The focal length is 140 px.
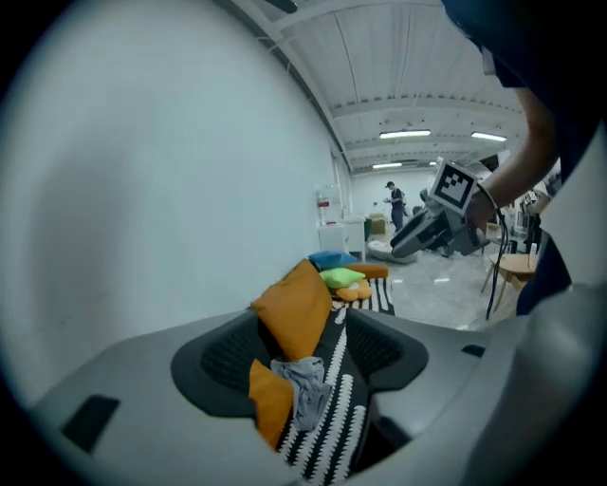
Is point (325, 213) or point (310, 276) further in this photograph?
point (325, 213)

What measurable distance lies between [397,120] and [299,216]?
3.834m

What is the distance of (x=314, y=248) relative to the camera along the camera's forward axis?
1584mm

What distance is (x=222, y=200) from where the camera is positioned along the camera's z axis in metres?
0.549

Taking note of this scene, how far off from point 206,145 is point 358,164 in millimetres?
6305

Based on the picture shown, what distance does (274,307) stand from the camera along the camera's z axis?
1.933ft

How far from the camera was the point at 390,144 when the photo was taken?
3.642 metres

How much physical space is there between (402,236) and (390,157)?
6.609 metres

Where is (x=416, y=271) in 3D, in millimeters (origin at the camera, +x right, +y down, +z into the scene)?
(1926, 518, 2035)

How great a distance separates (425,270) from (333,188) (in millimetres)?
2108

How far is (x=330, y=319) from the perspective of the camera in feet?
2.814

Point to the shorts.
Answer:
(304, 383)

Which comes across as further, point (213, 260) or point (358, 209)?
point (358, 209)

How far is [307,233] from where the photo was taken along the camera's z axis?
142.7 centimetres

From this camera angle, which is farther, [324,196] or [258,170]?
[324,196]

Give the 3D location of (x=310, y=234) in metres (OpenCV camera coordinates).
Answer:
(0.077, -0.060, 1.503)

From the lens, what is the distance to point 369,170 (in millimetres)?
5454

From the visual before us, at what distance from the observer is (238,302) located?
23.26 inches
